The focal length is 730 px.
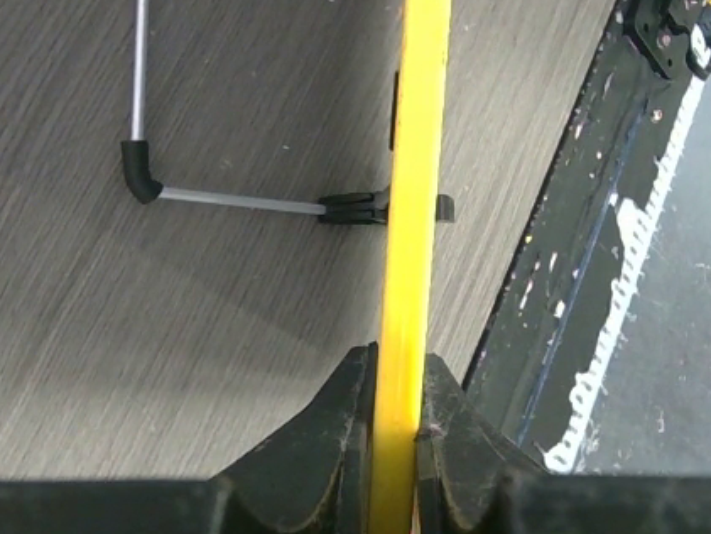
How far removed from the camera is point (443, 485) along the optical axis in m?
0.079

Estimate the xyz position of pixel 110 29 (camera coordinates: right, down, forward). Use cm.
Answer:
(-9.8, -9.6, 30.1)

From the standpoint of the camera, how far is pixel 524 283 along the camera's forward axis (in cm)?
46.6

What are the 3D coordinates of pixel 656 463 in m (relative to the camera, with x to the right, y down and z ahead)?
(0.245, 0.160, 0.575)

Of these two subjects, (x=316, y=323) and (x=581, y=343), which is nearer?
(x=316, y=323)

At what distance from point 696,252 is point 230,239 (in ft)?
1.418

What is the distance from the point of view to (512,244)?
0.458 meters

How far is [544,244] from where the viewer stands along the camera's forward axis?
1.565ft

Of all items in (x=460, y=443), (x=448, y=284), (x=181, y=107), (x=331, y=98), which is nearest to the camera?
(x=460, y=443)

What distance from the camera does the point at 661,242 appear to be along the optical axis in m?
0.563

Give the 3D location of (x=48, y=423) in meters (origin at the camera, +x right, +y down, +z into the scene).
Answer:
(-0.121, 0.062, 0.295)

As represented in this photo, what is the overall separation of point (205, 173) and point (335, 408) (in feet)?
0.780

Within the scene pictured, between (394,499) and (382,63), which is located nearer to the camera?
(394,499)

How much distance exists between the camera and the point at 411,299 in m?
0.103

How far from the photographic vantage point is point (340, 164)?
1.226ft

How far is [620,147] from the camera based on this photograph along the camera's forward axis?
1.714ft

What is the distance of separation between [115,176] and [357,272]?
13.2 centimetres

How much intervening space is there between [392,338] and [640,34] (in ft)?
1.621

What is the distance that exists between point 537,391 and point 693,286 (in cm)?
21.4

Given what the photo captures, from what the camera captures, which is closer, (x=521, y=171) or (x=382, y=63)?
(x=382, y=63)

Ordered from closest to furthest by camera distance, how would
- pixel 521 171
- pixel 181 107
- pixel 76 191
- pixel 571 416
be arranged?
pixel 76 191
pixel 181 107
pixel 521 171
pixel 571 416

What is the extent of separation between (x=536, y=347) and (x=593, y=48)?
21.2 centimetres

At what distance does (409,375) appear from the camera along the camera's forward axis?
0.103 metres
